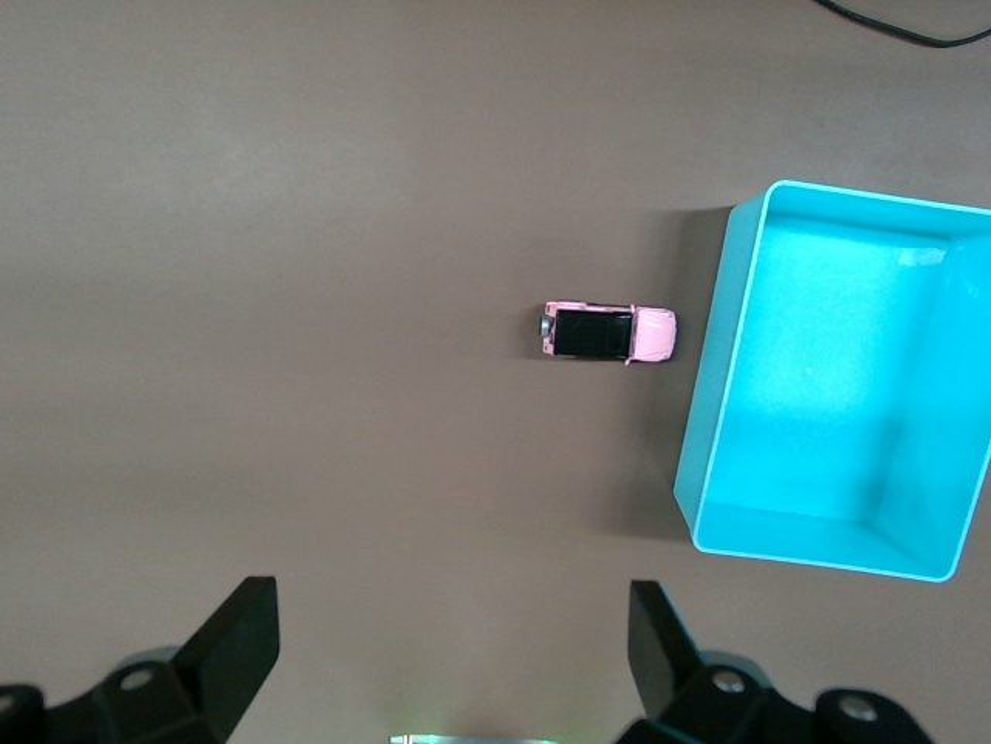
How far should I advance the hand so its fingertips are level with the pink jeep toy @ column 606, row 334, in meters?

0.394

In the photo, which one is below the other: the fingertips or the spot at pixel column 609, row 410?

the fingertips

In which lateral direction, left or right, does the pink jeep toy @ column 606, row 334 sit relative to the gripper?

right

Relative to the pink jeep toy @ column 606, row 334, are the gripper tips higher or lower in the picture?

lower

